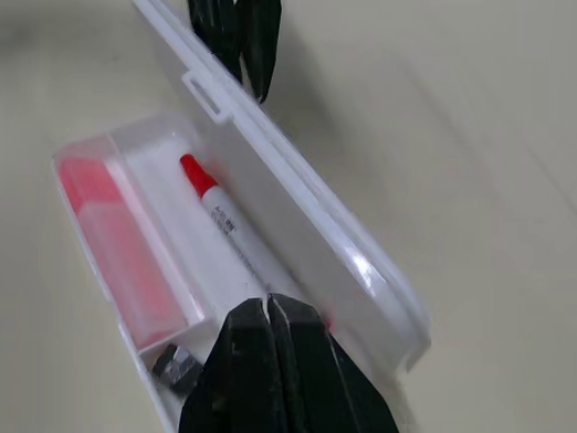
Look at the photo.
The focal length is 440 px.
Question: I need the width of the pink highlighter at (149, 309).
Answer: 2.8 centimetres

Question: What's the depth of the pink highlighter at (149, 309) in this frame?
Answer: 21.0 centimetres

